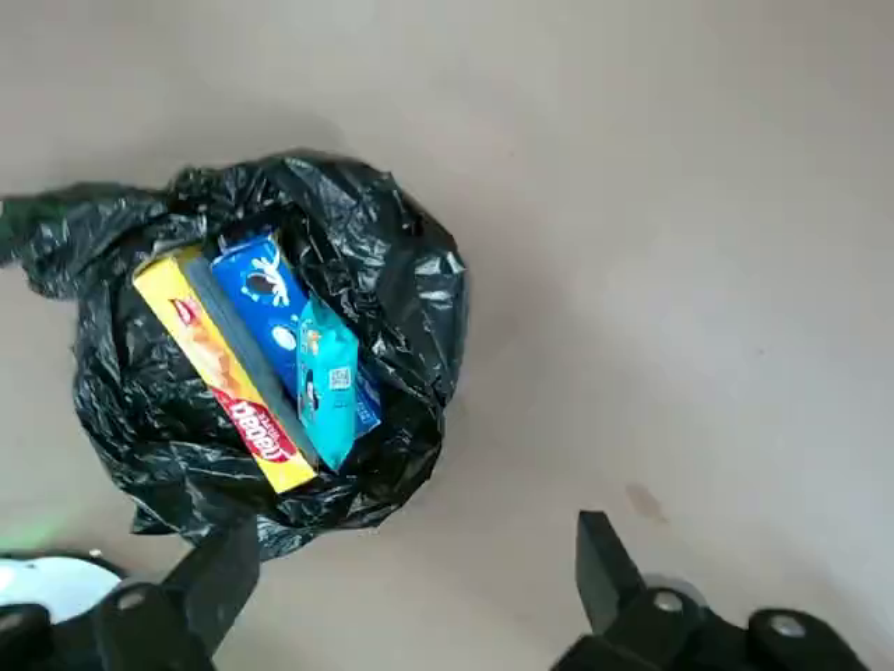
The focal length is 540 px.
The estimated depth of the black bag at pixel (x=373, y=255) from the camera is 355 millimetres.
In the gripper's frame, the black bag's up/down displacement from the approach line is 82 millimetres up.
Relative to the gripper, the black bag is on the left.
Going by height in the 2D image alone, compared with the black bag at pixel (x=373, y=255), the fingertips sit lower.
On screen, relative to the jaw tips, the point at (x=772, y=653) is lower.
